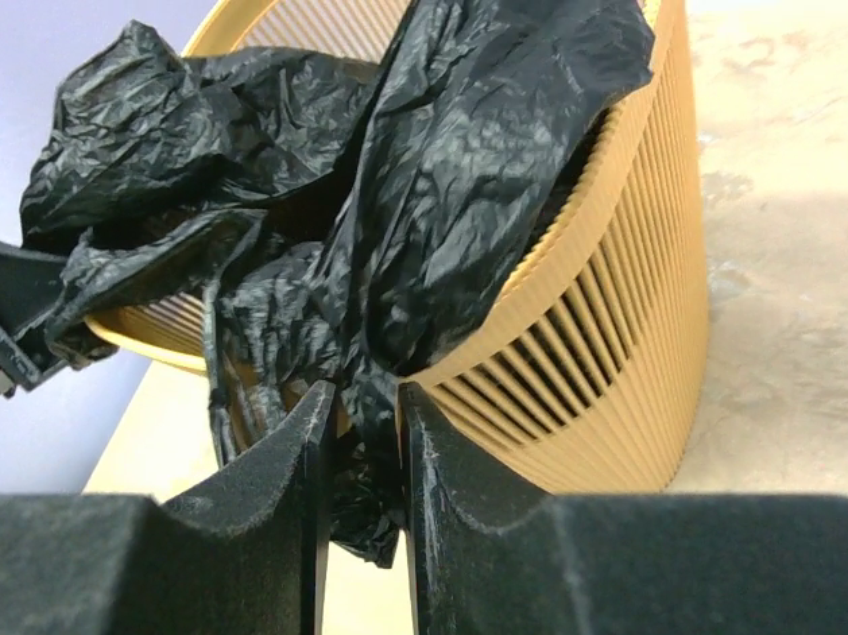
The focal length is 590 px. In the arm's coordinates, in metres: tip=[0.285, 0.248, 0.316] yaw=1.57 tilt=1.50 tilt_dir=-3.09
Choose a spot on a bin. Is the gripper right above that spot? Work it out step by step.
Bin: at (599, 336)
Where the gripper would land: (364, 435)
Error right in the picture ≈ 0.052 m
Error up in the picture ≈ 0.052 m
Picture right, in the arm's axes = (cos(yaw), sin(yaw)) = (cos(1.57), sin(1.57)) = (0.001, 1.000)
Picture up, in the arm's axes = (-sin(yaw), cos(yaw)) = (-1.000, 0.001)
Move = error right * picture right + error up * picture up = 0.052 * (0.001, 1.000) + 0.052 * (-1.000, 0.001) = (-0.052, 0.052) m
Target = tip + move = (0.285, 0.248) + (-0.052, 0.052) = (0.233, 0.300) m
Length of the move = sqrt((-0.052)^2 + 0.052^2) = 0.074 m
Lined up (within 0.02 m)? 0.074 >= 0.02, so no
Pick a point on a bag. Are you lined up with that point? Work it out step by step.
Bag: at (383, 270)
Where the gripper would land: (364, 435)
Error right in the picture ≈ 0.022 m
Error up in the picture ≈ 0.025 m
Picture right, in the arm's axes = (cos(yaw), sin(yaw)) = (cos(1.57), sin(1.57)) = (0.001, 1.000)
Picture up, in the arm's axes = (-sin(yaw), cos(yaw)) = (-1.000, 0.001)
Move = error right * picture right + error up * picture up = 0.022 * (0.001, 1.000) + 0.025 * (-1.000, 0.001) = (-0.025, 0.022) m
Target = tip + move = (0.285, 0.248) + (-0.025, 0.022) = (0.260, 0.270) m
Length of the move = sqrt((-0.025)^2 + 0.022^2) = 0.033 m
Lined up (within 0.02 m)? 0.033 >= 0.02, so no
